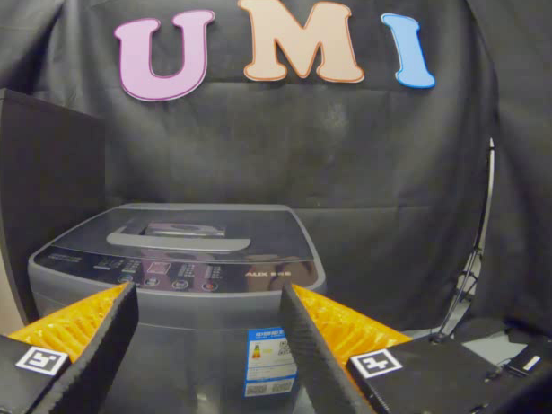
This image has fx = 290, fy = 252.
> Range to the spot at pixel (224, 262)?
roughly 35.5 centimeters
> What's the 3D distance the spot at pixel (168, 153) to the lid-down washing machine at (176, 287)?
roughly 52.5 centimeters
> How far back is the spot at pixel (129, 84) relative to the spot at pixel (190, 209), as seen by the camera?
roughly 10.4 centimeters
